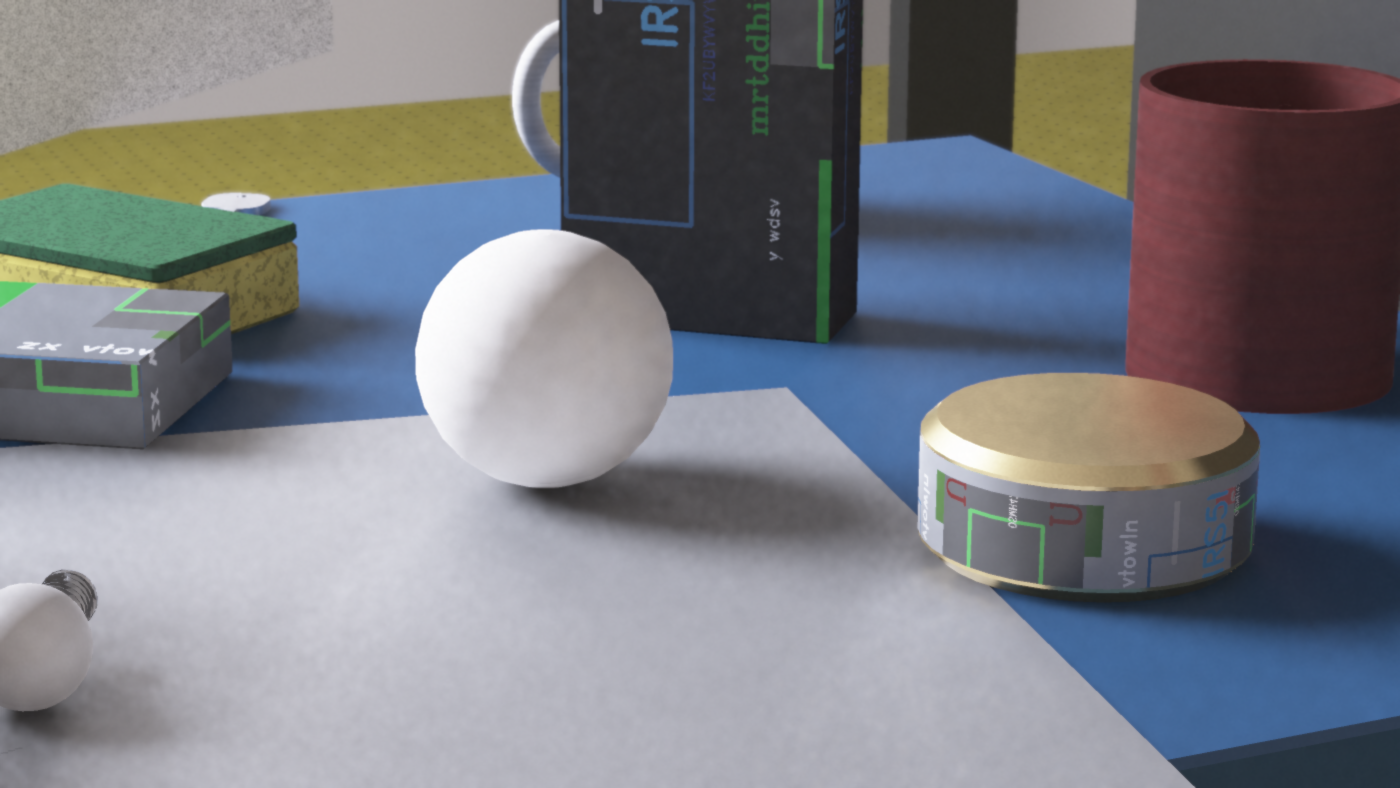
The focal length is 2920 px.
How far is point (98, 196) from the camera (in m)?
0.98
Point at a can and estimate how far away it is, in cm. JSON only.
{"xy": [1088, 486], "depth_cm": 69.6}
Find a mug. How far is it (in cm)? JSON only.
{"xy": [1267, 233], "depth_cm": 84.0}
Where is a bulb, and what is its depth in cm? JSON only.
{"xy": [45, 639], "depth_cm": 62.9}
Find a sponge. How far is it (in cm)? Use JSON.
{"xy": [151, 248], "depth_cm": 91.4}
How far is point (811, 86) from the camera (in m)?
0.90
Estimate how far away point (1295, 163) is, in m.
0.83
